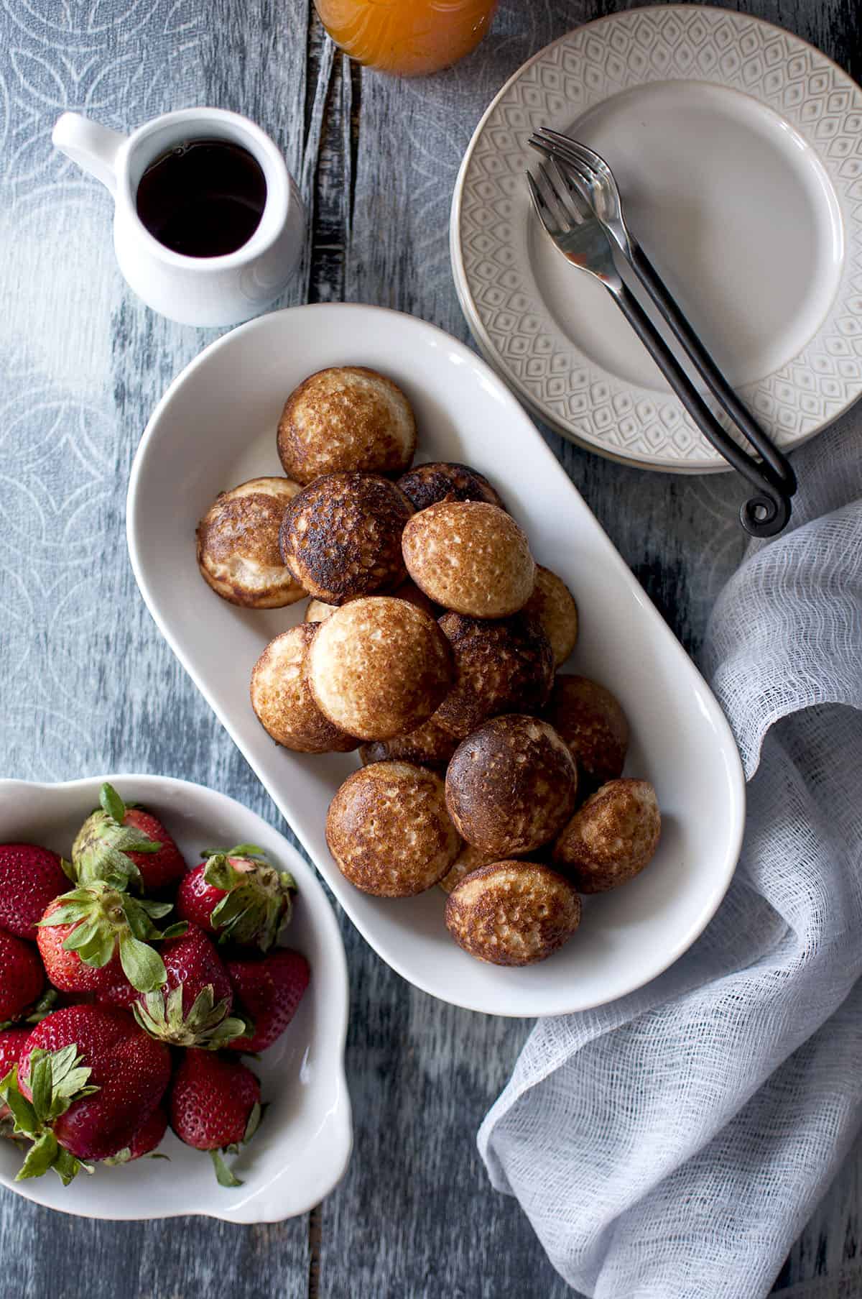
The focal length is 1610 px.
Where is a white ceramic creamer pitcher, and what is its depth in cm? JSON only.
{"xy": [174, 269], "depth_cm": 57.8}
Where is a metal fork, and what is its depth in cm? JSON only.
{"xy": [600, 264], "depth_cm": 61.7}
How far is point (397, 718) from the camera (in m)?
0.560
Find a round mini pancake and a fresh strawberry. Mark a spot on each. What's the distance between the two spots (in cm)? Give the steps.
Round mini pancake: at (379, 668), depth ~ 55.2 cm
Fresh strawberry: at (215, 1107), depth ~ 60.4 cm
Difference in the image plane ~ 17.7 cm
Depth difference = 60.4 - 55.2 = 5.2 cm
Straight-line distance = sqrt(difference in the image plane**2 + depth difference**2) = sqrt(17.7**2 + 5.2**2) = 18.4 cm
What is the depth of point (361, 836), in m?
0.582
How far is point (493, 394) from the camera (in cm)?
60.9
